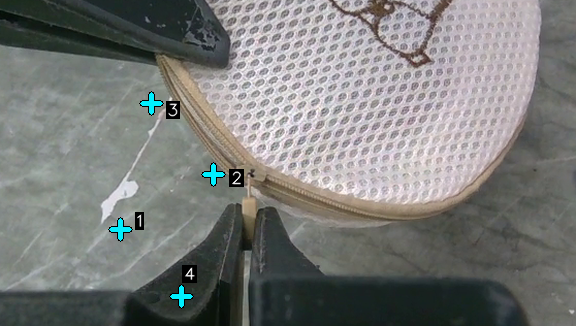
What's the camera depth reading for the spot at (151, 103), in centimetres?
about 31.0 centimeters
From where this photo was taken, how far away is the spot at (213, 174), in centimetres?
about 28.9 centimeters
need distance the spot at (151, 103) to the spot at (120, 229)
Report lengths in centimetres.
about 8.9 centimeters
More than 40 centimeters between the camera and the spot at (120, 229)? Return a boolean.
false
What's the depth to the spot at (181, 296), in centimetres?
about 7.5 centimeters
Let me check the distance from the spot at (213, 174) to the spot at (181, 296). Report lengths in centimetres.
about 21.7 centimeters
